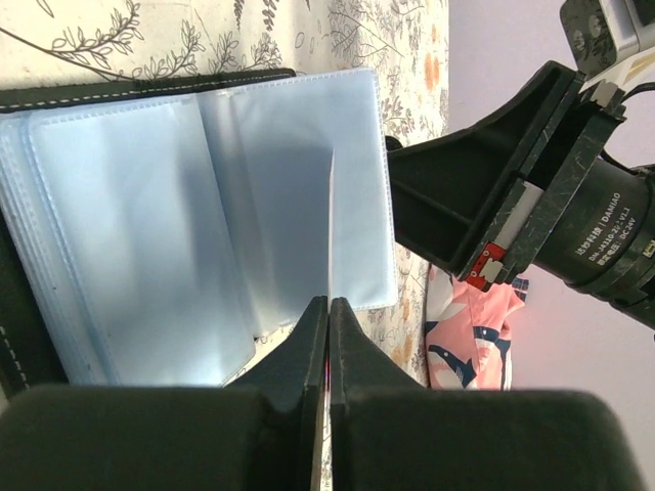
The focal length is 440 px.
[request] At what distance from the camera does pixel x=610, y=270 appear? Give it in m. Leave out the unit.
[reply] 0.187
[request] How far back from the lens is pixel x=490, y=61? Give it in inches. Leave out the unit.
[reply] 22.8
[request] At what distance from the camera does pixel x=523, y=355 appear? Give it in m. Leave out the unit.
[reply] 0.608
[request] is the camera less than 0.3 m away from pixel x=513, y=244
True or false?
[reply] True.
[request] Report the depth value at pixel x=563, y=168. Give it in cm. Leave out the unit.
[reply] 17.4
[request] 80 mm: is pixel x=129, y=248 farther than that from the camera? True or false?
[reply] True.
